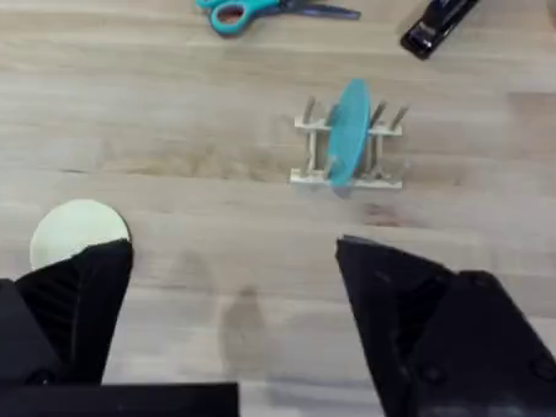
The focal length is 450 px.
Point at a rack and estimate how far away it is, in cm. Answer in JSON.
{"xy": [312, 152], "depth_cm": 53.2}
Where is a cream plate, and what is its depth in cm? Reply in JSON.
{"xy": [72, 228], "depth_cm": 53.1}
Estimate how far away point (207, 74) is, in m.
0.577
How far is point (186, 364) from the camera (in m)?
0.487
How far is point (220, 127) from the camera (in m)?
0.557
